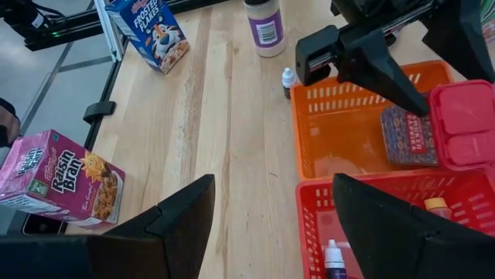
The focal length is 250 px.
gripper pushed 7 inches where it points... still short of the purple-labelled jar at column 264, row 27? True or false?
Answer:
True
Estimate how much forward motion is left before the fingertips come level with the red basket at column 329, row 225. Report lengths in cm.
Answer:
11.4 centimetres
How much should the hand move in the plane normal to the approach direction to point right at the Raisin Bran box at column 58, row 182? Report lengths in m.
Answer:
Left 0.204 metres, down 0.071 metres
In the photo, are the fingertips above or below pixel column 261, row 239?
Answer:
Above
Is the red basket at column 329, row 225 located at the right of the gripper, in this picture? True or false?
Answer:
True
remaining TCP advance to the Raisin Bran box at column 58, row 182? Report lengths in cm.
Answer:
12.4 centimetres
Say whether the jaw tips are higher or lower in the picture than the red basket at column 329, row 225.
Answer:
Higher
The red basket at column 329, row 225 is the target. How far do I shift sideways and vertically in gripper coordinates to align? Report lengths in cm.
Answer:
Right 7.1 centimetres, down 11.5 centimetres
